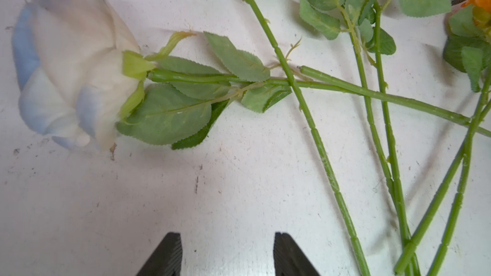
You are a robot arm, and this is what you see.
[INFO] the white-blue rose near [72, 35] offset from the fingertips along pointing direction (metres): 0.03
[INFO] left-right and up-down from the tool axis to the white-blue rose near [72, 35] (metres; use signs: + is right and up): [-0.06, 0.08]
